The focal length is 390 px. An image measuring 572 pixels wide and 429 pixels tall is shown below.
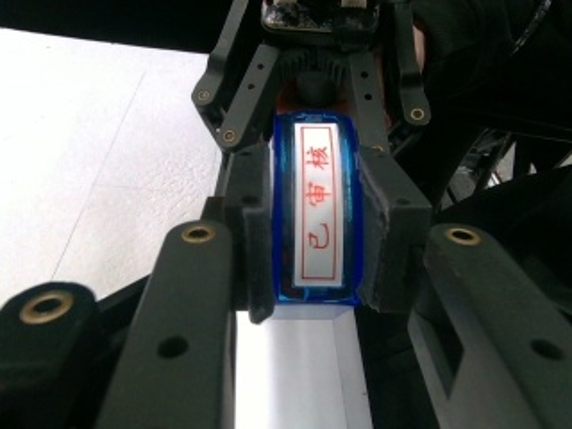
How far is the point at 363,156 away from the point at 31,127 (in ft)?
1.136

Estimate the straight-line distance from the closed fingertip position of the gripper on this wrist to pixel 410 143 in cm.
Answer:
7.4

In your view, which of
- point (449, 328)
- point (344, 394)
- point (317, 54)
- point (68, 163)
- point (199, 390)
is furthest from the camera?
point (68, 163)

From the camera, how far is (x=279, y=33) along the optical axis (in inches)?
6.52

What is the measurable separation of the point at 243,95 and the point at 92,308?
11.8cm

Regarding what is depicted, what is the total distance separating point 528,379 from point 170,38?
1.935 ft

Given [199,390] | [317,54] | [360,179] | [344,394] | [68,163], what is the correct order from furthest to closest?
[68,163] → [344,394] → [317,54] → [360,179] → [199,390]

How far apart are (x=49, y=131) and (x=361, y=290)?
346mm

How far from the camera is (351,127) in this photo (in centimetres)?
11.5

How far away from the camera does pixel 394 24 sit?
0.538 feet

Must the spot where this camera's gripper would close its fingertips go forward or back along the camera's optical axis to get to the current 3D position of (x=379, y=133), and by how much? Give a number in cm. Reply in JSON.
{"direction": "forward", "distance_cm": 3.9}

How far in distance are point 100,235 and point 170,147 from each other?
0.111 m

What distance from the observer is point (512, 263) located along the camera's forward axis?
2.79 inches

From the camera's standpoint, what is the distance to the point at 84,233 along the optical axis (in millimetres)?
275

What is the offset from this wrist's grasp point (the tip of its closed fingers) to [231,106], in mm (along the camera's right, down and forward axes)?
(-26, -40, 50)

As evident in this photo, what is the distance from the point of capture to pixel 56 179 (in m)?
0.304

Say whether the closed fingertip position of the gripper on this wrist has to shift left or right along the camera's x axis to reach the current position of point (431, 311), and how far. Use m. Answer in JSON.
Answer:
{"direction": "right", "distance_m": 0.027}

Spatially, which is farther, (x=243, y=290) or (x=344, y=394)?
(x=344, y=394)

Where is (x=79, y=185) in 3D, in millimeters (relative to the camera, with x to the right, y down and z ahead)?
(-163, -23, 304)

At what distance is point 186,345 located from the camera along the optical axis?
0.178 ft

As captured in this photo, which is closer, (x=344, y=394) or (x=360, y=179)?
(x=360, y=179)

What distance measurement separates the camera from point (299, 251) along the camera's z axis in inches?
3.94

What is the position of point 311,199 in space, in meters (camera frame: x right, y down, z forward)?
(0.007, -0.004, 0.101)

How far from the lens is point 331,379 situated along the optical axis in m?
0.232

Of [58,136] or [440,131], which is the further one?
[440,131]

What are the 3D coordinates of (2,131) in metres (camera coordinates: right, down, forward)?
(-0.246, -0.072, 0.331)
